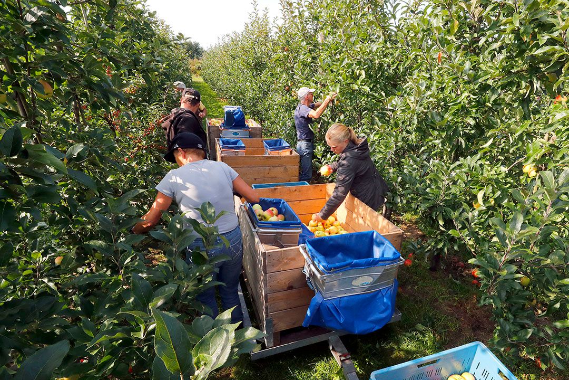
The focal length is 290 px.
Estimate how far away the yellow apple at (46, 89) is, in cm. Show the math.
Endpoints: (44, 80), (44, 98)
Real size ≈ 10.7 cm
Size in the image = 98 − 80 = 18 px
Depth = focal length × real size ÷ size in the image = 290 × 10.7 ÷ 18 = 172.4 cm
